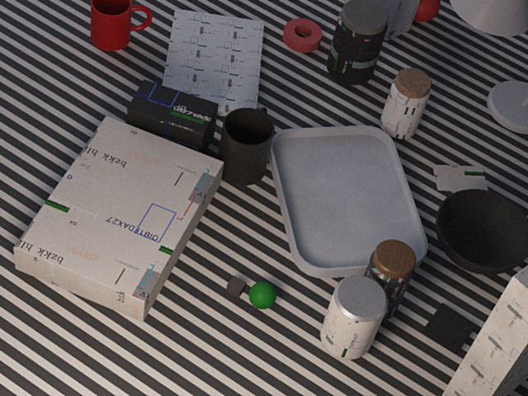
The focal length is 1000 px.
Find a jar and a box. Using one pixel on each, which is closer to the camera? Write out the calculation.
Jar: at (357, 41), depth ~ 166.1 cm
Box: at (120, 218), depth ~ 143.6 cm
Compare the depths: 143.6 < 166.1
Closer: box
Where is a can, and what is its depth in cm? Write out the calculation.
Position in the image: (353, 317)
Edges: (329, 306), (378, 328)
Size in pixels = sqrt((378 - 329)**2 + (328 - 306)**2) = 54 px
Physical size ~ 7.2 cm
Depth = focal length * physical size / size in pixels = 1000 * 7.2 / 54 = 133.3 cm
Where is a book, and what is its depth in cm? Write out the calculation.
Position in the image: (215, 58)
Edges: (167, 57), (259, 71)
Size in pixels = sqrt((259 - 167)**2 + (71 - 57)**2) = 93 px
Physical size ~ 15.9 cm
Depth = focal length * physical size / size in pixels = 1000 * 15.9 / 93 = 171.0 cm
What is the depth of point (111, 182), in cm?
147.4
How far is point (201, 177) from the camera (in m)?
1.503
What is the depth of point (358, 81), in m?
1.734
